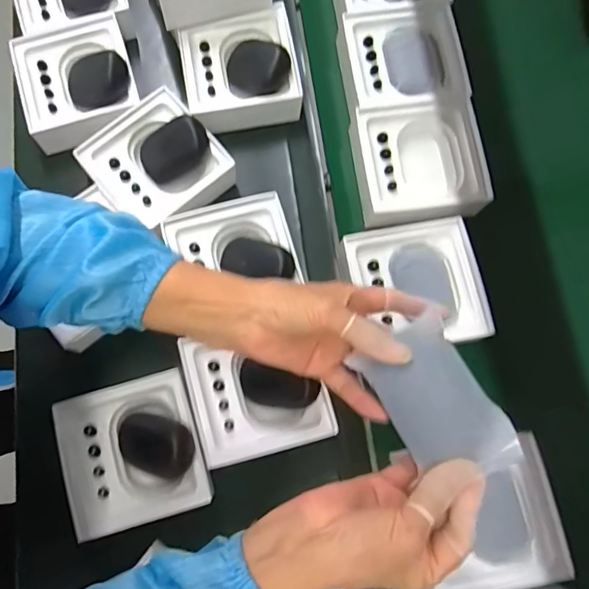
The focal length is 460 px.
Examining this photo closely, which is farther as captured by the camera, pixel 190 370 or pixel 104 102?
pixel 104 102

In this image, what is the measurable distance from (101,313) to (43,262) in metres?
0.052

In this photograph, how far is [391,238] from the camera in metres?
0.538

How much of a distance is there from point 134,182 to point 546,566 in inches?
22.93

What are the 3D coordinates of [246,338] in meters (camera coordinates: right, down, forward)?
(-0.036, 0.032, 0.329)

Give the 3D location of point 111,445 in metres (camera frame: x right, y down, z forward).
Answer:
(-0.191, 0.156, 0.451)

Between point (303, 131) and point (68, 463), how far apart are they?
477mm

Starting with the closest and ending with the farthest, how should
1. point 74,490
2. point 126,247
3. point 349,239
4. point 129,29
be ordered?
1. point 126,247
2. point 74,490
3. point 349,239
4. point 129,29

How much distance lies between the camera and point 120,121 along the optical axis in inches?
20.89

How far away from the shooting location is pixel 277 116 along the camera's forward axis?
0.580 m

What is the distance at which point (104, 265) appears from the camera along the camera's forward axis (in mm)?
305

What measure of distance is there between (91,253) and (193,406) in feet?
0.727

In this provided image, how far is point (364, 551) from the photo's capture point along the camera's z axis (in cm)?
27.2

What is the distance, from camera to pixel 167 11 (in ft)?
1.743

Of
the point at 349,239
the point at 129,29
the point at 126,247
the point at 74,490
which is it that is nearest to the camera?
the point at 126,247

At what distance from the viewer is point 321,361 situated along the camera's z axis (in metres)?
0.361

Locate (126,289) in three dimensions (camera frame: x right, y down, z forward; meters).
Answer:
(-0.121, -0.003, 0.317)

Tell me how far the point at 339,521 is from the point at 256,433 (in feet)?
0.635

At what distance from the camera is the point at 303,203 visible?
1.907ft

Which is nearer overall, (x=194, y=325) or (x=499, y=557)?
(x=194, y=325)

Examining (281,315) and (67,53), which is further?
(67,53)

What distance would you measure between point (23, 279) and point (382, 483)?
0.289 metres

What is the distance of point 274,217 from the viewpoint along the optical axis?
0.533m
